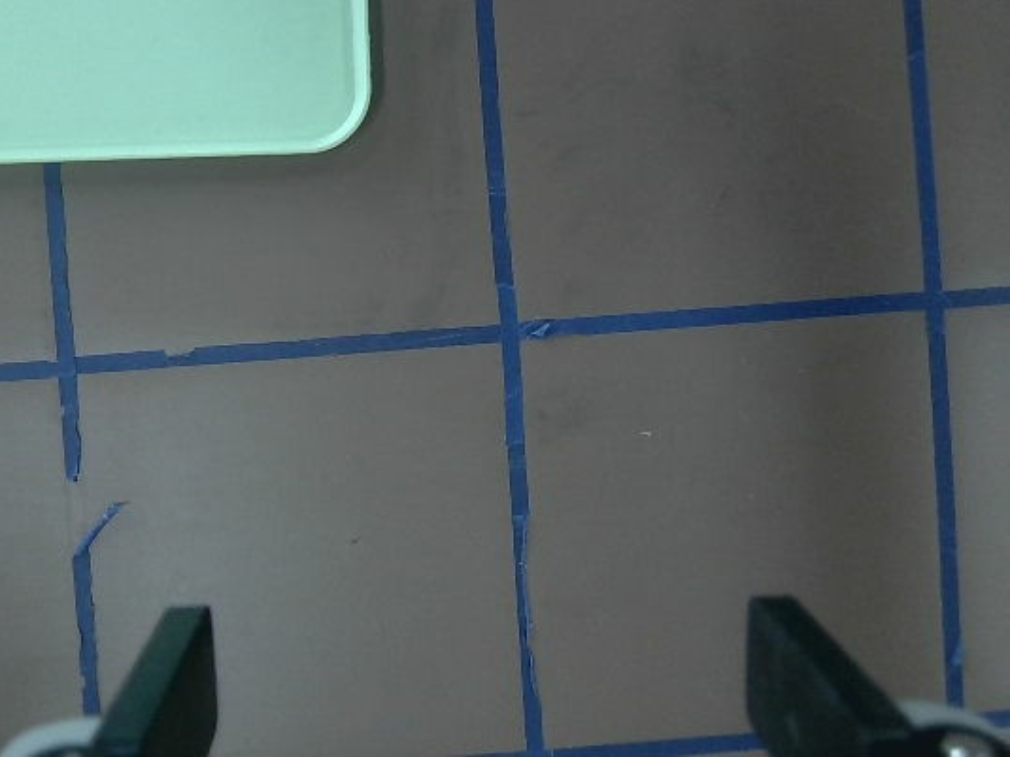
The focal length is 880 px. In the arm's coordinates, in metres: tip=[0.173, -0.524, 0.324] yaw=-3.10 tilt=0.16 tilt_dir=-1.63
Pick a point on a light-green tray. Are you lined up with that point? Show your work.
Light-green tray: pixel (14, 6)
Spot straight below the gripper: (429, 441)
Error right in the picture ≈ -0.220 m
Error up in the picture ≈ 0.243 m
Picture right, in the arm's axes = (cos(yaw), sin(yaw)) = (cos(-3.10), sin(-3.10)) = (-0.999, -0.042)
Picture up, in the arm's axes = (-sin(yaw), cos(yaw)) = (0.042, -0.999)
Move = error right · picture right + error up · picture up = -0.220 · (-0.999, -0.042) + 0.243 · (0.042, -0.999) = (0.230, -0.234) m
New position = tip + move = (0.173, -0.524) + (0.230, -0.234) = (0.403, -0.758) m
Distance to move = √(0.230² + (-0.234)²) = 0.328 m
Lined up (within 0.02 m)? 0.328 ≥ 0.02, so no
